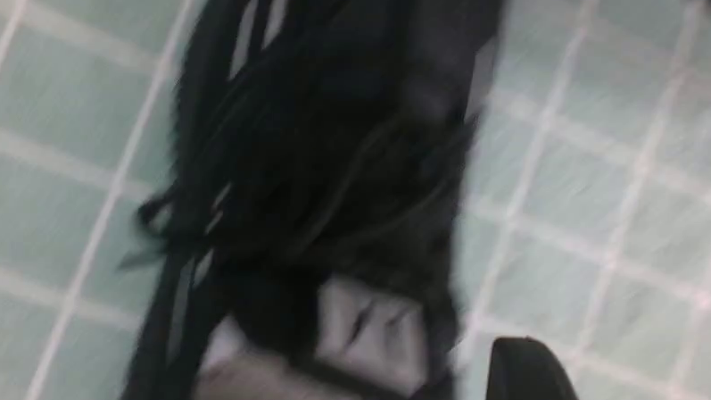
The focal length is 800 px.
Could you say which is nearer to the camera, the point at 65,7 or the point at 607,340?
the point at 65,7

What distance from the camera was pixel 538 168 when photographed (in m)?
0.31

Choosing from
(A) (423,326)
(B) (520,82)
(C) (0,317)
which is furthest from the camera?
(B) (520,82)

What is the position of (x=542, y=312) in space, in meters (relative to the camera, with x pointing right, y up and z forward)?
(0.072, -0.044, 0.313)

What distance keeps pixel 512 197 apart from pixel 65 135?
163 millimetres

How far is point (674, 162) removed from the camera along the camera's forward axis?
33.1 cm

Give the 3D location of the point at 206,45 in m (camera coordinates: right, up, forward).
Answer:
(-0.048, 0.050, 0.258)

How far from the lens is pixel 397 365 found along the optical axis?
188 millimetres

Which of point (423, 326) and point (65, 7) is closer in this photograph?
point (423, 326)

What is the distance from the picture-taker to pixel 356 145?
207 millimetres

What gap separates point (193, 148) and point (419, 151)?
0.242 feet

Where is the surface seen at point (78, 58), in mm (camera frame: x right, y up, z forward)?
(-90, 46, 260)

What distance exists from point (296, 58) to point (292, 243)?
0.06m

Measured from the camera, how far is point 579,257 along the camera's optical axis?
0.32 metres

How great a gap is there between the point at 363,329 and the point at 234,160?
0.204ft

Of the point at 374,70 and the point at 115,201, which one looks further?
the point at 115,201

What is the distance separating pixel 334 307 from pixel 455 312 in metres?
0.04

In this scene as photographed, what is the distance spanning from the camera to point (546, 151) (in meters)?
0.31

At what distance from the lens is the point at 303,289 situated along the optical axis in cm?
18.9

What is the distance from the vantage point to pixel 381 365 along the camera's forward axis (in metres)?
0.18

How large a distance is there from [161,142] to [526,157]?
137 mm

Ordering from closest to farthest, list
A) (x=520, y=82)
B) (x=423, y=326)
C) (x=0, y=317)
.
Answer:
(x=423, y=326) → (x=0, y=317) → (x=520, y=82)

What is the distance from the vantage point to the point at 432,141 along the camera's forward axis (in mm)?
217
